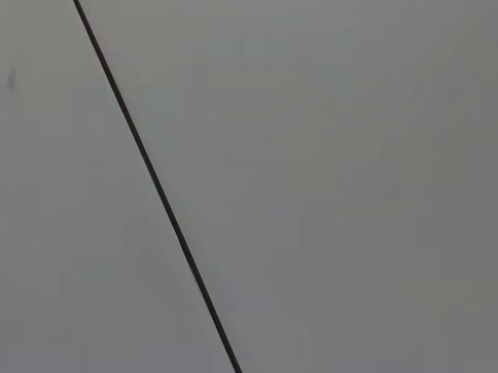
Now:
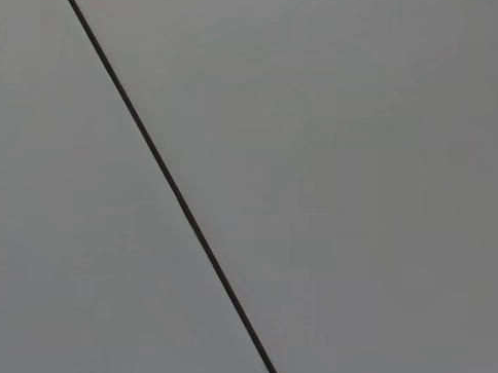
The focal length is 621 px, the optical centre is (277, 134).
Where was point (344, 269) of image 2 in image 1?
[336, 321]
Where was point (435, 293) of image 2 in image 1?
[424, 352]
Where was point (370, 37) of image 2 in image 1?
[377, 93]
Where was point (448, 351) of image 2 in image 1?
out of view
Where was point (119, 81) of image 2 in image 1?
[131, 119]
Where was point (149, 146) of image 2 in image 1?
[155, 184]
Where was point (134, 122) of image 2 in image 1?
[142, 160]
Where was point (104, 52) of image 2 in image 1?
[119, 90]
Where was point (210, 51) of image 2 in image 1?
[221, 96]
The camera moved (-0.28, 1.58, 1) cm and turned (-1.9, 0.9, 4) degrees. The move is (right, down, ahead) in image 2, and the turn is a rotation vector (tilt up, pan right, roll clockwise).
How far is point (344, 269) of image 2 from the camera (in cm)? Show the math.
Same point in image 1: (336, 321)
Lens distortion: small
Without the rotation = (336, 321) rotated by (1.9, -0.9, -4) degrees = (338, 294)
Shift in y = 294 - 269 = 25 px
Pixels from centre = 294 - 134 = 160 px
Depth = (focal length × move down - pixels from centre × move ahead) / shift = (621 × 1.58 - 160 × 1) / 25 = (981.18 - 160) / 25 = 821.18 / 25 = 32.8 cm
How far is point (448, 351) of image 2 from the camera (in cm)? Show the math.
Same point in image 1: out of view, so can't triangulate
Estimated depth ≈ 32.3 cm
